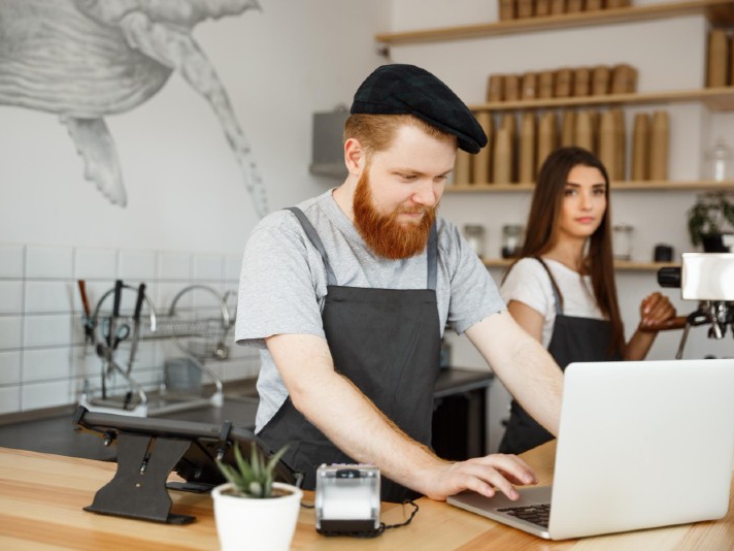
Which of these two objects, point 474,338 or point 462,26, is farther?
point 462,26

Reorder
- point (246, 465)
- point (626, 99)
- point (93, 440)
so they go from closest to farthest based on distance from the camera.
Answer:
point (246, 465) < point (93, 440) < point (626, 99)

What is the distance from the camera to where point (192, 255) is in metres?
3.60

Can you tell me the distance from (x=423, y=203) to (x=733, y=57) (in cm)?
310

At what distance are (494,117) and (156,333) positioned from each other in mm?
2396

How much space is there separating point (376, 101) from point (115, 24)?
1.80m

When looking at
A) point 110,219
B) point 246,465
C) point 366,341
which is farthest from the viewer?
point 110,219

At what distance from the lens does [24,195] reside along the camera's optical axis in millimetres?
2878

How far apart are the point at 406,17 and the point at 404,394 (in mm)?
3628

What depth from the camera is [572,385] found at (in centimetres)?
121

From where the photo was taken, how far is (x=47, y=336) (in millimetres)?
2957

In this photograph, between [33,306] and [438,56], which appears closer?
[33,306]

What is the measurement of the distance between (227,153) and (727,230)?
92.8 inches

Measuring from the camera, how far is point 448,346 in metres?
4.64

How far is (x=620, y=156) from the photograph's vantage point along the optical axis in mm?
4389

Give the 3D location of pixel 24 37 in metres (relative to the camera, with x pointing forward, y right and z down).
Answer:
(2.84, -1.08, -0.75)

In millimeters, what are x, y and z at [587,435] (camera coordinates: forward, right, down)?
(1237, 299, 218)

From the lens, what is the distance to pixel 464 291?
2047 millimetres

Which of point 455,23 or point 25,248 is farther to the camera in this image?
point 455,23

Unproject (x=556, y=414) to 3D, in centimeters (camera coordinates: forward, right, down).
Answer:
(185, 39, 28)

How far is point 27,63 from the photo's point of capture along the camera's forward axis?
2857 millimetres

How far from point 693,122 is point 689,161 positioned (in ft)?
0.62

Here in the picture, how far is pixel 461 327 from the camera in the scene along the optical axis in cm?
206
